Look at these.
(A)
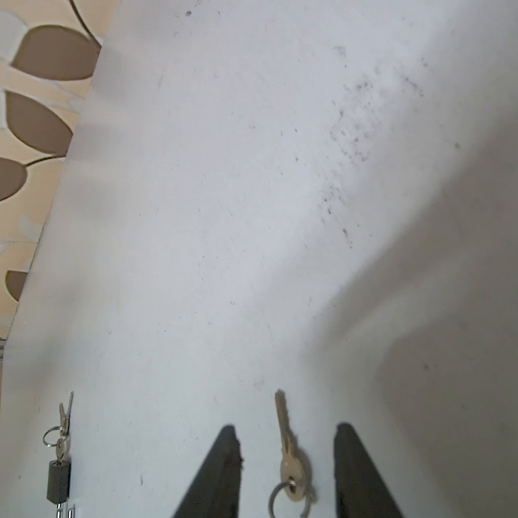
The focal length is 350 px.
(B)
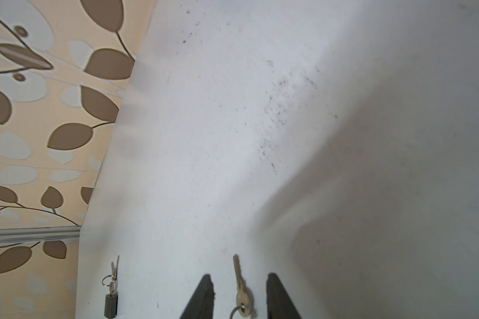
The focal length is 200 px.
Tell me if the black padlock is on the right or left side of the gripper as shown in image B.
Left
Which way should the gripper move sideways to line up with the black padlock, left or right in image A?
Left
